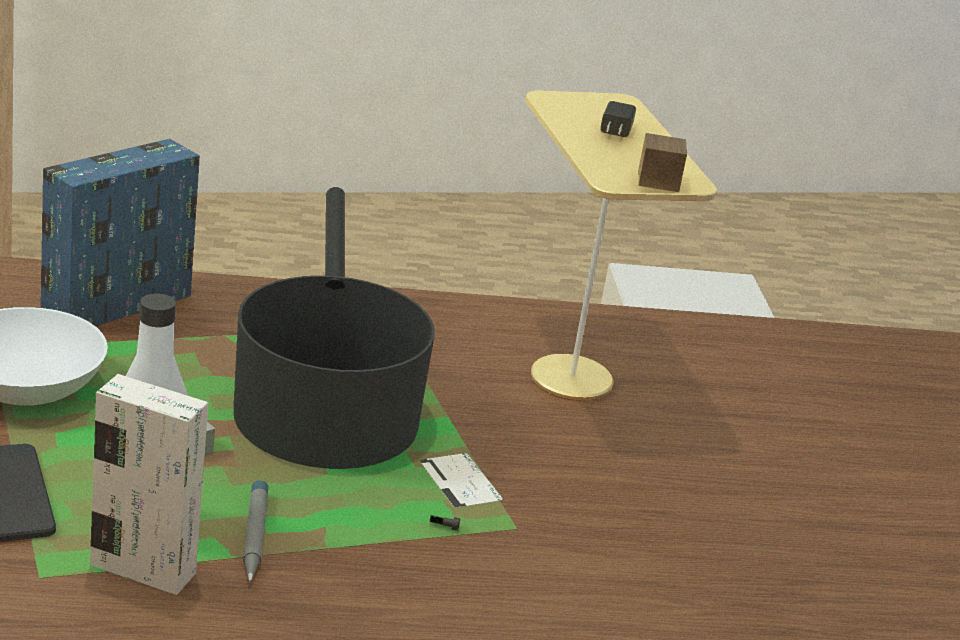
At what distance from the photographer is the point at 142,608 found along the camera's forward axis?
57.15 inches

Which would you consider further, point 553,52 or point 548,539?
point 553,52

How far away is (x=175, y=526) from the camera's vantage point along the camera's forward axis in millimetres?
1439

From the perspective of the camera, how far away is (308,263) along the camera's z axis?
4.036 meters

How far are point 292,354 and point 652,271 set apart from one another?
1374 mm

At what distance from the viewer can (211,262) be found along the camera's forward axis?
3.971 meters

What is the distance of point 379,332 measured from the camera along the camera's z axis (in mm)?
1811

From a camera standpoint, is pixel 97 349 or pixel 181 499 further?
pixel 97 349

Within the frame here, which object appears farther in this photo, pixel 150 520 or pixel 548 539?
pixel 548 539

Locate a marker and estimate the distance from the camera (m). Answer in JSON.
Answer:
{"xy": [255, 527], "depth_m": 1.549}

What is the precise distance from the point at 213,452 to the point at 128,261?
29.4cm

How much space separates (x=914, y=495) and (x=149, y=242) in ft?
2.876

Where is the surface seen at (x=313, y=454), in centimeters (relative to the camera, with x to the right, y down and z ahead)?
(-16.5, 13.4, 167.0)

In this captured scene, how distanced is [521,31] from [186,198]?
2.576 m

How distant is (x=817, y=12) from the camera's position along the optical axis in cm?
458.4

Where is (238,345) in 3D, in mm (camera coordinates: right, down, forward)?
(-243, 26, 1690)

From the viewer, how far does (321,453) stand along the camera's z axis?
65.73 inches

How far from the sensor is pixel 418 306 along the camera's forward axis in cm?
176.2
